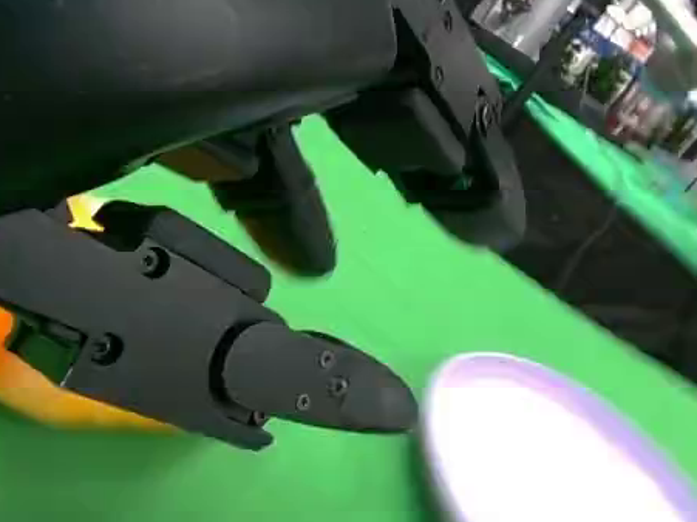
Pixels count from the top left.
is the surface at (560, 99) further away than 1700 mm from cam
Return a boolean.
false
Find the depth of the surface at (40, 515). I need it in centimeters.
about 18.1 cm
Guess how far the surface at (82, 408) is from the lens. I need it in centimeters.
about 19.4 cm
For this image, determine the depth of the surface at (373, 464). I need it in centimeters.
about 26.2 cm
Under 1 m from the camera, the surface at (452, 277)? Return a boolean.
true
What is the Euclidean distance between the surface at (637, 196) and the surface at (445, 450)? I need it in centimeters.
about 81.2 cm
